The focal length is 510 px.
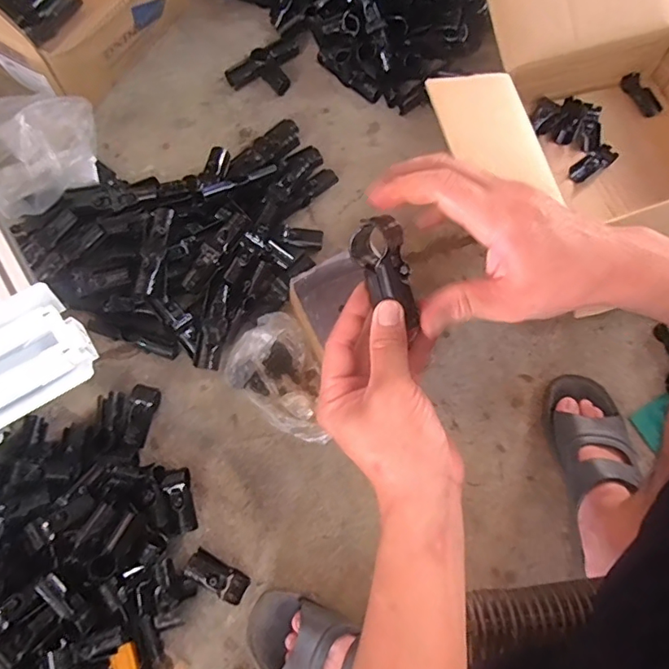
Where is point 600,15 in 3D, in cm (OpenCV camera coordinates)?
(40.4, -48.5, 76.9)

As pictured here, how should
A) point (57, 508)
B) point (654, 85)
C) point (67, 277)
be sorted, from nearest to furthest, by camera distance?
1. point (57, 508)
2. point (67, 277)
3. point (654, 85)

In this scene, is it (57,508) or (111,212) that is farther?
(111,212)

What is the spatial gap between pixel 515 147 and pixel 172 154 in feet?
1.802

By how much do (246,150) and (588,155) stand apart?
21.63 inches

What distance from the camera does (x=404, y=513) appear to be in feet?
0.982

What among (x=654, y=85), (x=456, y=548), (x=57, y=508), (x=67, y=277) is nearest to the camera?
(x=456, y=548)

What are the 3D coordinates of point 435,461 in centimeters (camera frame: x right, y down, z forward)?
(6.1, 7.7, 30.5)

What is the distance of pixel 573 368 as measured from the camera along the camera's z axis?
0.773 meters

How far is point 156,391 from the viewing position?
71.1 cm

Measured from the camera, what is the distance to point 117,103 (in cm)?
88.4

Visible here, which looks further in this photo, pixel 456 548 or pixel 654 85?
pixel 654 85

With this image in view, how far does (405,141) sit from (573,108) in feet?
0.895

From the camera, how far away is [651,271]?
0.315 m

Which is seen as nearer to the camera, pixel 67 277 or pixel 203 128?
pixel 67 277

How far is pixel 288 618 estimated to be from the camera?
642 mm

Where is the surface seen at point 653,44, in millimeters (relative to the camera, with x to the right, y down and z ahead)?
(504, -459, 801)

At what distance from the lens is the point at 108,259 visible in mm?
753

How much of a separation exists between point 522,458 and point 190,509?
1.527 feet

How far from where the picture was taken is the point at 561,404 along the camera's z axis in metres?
0.726

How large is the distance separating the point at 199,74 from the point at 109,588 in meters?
0.834

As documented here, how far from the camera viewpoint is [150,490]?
660 millimetres

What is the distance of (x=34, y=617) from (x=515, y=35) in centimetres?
100.2
